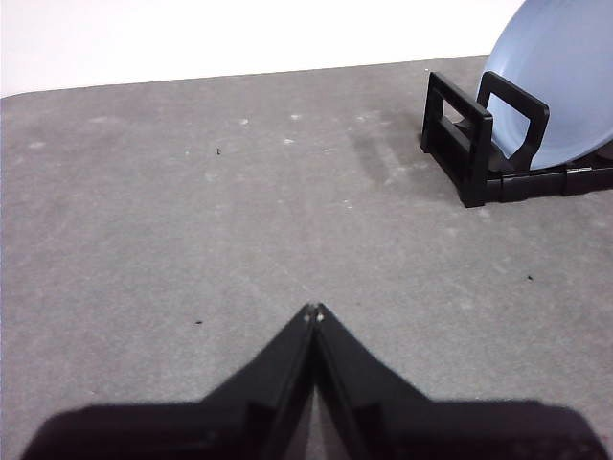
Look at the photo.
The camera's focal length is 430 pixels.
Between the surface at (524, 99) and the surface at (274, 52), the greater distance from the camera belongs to the surface at (274, 52).
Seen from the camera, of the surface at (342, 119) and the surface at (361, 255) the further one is the surface at (342, 119).
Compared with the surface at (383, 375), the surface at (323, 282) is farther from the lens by 8 inches.
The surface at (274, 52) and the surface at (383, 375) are 26 inches apart.
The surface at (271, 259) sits 12 inches from the camera.
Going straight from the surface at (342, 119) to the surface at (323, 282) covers 11 inches.
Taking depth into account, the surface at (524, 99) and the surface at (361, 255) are 7 inches apart.
